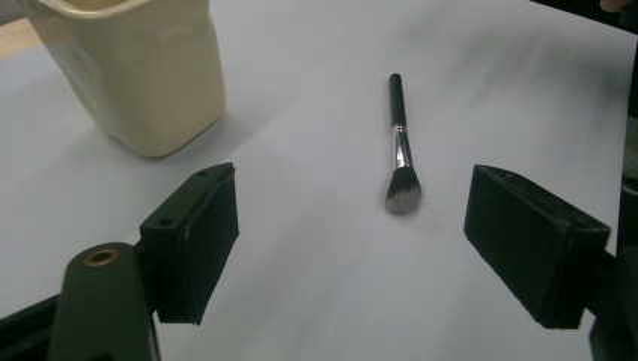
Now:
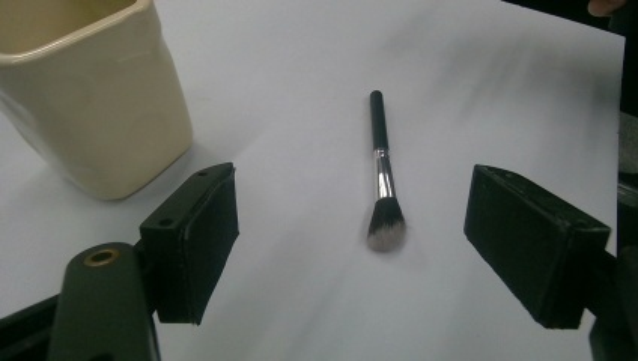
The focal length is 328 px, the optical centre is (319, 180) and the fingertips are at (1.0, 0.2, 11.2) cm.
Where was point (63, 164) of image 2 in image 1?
[118, 122]
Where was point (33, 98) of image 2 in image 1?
[102, 53]
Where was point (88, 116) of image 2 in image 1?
[143, 75]
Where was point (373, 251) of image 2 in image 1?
[391, 214]
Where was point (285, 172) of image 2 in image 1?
[310, 142]
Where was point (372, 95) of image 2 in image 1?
[391, 78]
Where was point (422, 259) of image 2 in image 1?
[435, 223]
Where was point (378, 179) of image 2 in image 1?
[396, 151]
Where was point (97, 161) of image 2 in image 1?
[145, 119]
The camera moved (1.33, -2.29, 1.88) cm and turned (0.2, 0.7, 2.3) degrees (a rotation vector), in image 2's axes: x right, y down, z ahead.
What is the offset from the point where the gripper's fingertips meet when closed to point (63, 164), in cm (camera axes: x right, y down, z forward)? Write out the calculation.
Match in image 1: (118, 122)
Lens distortion: small
Without the rotation = (118, 122) rotated by (-0.2, -0.7, -2.3) degrees = (110, 131)
Disparity in x = 110 − 63 = 47 px
Pixels from centre = 110 − 319 = -209 px
Depth = (focal length × move right − pixels from centre × move ahead) ÷ disparity = (328 × 1.33 − (-209) × 1.88) ÷ 47 = (436.24 − (-392.92)) ÷ 47 = 829.16 ÷ 47 = 17.6 cm
Right of the camera ≈ -13.9 cm
Down from the camera ≈ -0.9 cm
From the fingertips = (right, down, depth) − fingertips = (-13.9, -0.9, 17.6) − (1.0, 0.2, 11.2) = (-14.9, -1.1, 6.4) cm
Between the fingers? no
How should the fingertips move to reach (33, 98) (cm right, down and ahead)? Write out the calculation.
Match in image 1: (102, 53)
Lens distortion: small
Without the rotation = (102, 53) rotated by (-0.2, -0.7, -2.3) degrees = (92, 62)
Disparity in x = 92 − 33 = 59 px
Pixels from centre = 92 − 319 = -227 px
Depth = (focal length × move right − pixels from centre × move ahead) ÷ disparity = (328 × 1.33 − (-227) × 1.88) ÷ 59 = (436.24 − (-426.76)) ÷ 59 = 863 ÷ 59 = 14.6 cm
Right of the camera ≈ -12.9 cm
Down from the camera ≈ -3.7 cm
From the fingertips = (right, down, depth) − fingertips = (-12.9, -3.7, 14.6) − (1.0, 0.2, 11.2) = (-13.9, -3.9, 3.4) cm
Between the fingers? no
